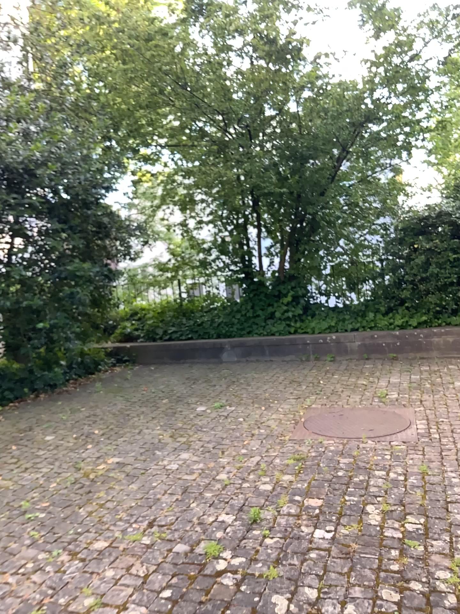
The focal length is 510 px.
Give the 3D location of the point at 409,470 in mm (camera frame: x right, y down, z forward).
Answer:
(1081, 1015, 3080)

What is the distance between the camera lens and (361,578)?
6.83 ft

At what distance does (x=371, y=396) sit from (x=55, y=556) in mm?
3301

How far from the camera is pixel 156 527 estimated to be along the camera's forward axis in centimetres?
261

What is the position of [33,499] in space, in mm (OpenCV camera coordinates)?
(-1155, 1173, 3043)

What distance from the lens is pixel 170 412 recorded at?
4855 millimetres

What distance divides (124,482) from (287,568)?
1390mm

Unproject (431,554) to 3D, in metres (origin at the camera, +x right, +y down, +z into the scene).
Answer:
(0.88, 1.10, 2.23)

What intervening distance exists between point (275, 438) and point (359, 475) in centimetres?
92

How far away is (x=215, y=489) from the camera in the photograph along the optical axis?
3.04 meters

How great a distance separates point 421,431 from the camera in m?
3.72

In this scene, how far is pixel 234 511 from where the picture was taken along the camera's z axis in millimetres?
2736

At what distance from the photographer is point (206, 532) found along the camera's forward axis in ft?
8.30

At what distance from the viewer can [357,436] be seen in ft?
12.3

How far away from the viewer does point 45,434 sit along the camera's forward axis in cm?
434
